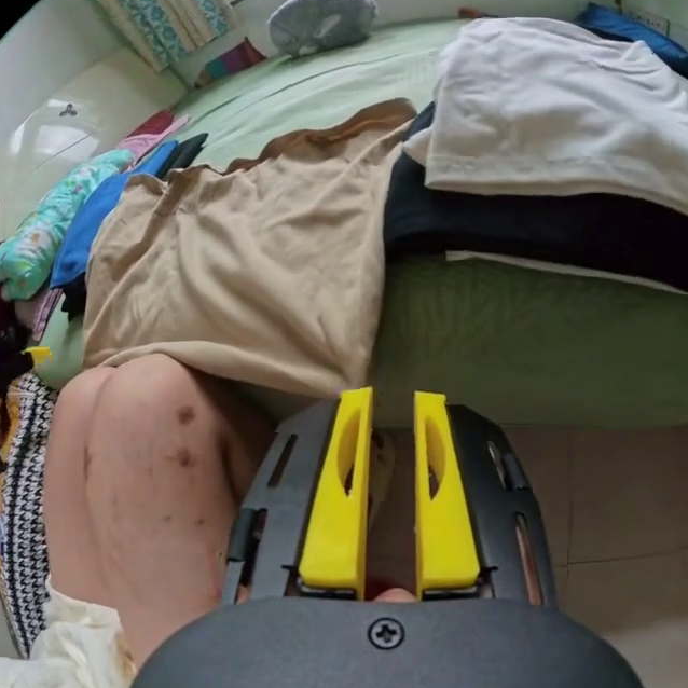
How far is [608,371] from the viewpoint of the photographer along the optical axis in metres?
0.19

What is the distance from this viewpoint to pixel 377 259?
9.70 inches

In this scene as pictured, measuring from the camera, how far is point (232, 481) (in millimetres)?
280

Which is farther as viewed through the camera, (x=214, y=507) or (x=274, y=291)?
(x=274, y=291)

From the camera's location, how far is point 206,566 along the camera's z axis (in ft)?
0.67

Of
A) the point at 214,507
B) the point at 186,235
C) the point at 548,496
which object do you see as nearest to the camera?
the point at 214,507

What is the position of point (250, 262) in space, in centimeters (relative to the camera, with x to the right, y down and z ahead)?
(-10.4, -9.2, 33.0)

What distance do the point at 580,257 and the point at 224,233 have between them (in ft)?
1.29

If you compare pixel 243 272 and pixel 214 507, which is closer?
pixel 214 507

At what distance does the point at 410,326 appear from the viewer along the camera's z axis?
0.25 m

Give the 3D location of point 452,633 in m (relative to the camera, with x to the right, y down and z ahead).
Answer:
(0.017, 0.049, 0.033)

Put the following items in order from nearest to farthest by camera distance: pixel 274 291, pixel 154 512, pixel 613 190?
pixel 613 190 → pixel 154 512 → pixel 274 291

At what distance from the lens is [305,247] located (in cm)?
29.6

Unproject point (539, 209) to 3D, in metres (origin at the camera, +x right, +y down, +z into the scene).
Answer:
(0.131, -0.102, 0.175)

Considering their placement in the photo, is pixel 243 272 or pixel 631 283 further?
pixel 243 272

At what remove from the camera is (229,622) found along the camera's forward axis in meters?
0.04

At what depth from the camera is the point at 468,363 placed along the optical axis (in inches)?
9.38

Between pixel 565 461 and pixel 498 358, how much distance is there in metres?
0.57

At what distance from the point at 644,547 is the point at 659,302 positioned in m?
0.71

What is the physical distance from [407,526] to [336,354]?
59.4cm

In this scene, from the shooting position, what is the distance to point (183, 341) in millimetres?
334

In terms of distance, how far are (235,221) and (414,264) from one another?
0.27m

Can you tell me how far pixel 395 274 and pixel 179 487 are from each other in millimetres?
260
